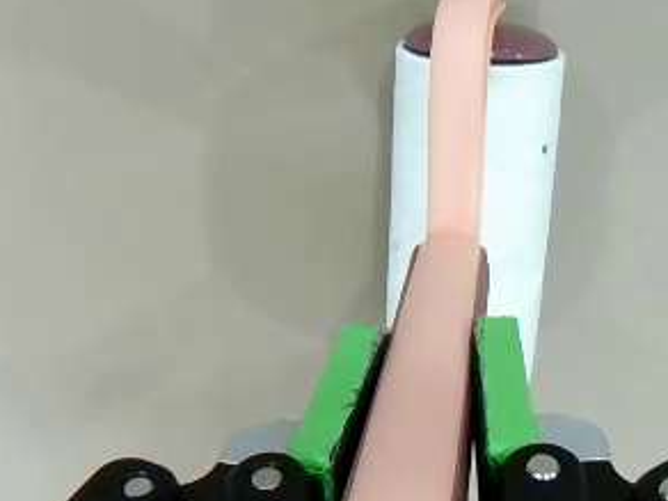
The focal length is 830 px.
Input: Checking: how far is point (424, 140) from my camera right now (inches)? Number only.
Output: 7.7
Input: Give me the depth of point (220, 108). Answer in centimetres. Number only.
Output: 23.4
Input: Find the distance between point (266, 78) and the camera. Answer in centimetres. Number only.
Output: 23.2
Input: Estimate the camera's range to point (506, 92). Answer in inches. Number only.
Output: 7.4
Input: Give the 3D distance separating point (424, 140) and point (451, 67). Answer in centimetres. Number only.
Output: 2.5
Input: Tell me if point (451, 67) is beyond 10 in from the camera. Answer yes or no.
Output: no
